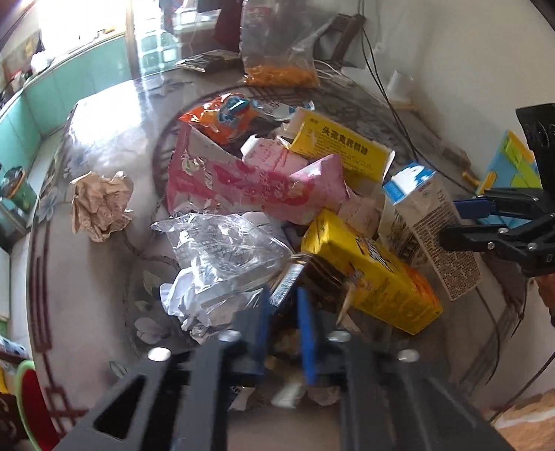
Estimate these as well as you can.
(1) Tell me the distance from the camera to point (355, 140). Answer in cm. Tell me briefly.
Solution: Depth: 21.0 cm.
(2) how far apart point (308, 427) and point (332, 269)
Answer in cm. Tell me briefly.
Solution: Estimated: 14.7 cm.
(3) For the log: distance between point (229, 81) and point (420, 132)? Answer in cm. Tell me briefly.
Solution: Somewhere around 45.5 cm.
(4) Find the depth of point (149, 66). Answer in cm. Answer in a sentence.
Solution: It's roughly 74.3 cm from the lens.
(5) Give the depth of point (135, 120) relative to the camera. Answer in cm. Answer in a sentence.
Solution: Point (135, 120) sits about 31.8 cm away.
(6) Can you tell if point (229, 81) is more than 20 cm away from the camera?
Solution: Yep
